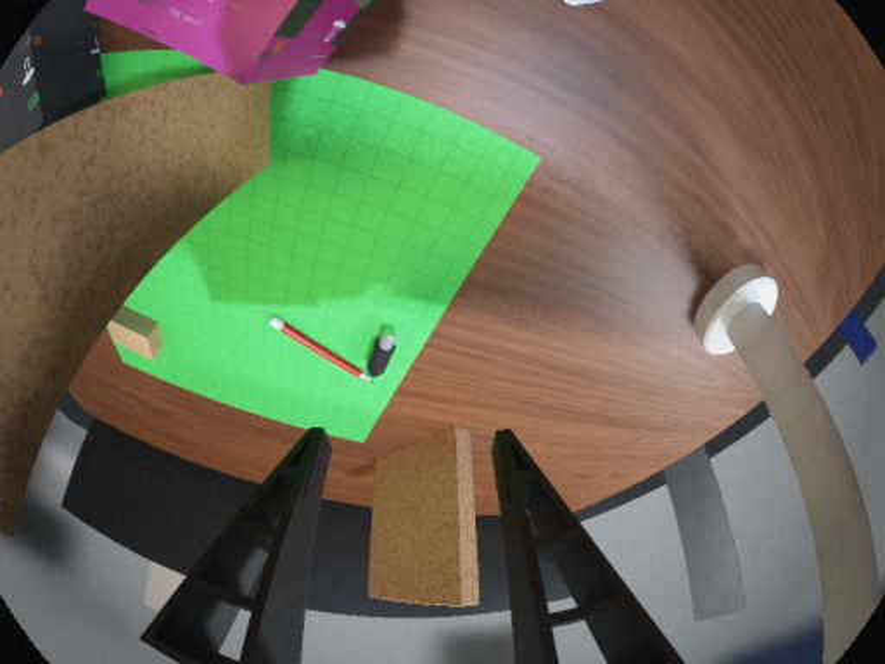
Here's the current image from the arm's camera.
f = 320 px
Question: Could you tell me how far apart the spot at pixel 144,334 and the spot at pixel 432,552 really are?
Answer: 322 mm.

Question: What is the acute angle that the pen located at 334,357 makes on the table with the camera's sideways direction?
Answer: 49°.

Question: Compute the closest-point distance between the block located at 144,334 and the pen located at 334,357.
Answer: 129 mm.

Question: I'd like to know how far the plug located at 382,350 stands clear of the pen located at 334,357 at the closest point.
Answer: 10 mm.

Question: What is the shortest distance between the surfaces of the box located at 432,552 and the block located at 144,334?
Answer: 285 mm.

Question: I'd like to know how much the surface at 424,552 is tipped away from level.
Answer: 90°.

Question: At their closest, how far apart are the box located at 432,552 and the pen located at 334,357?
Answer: 108 mm.

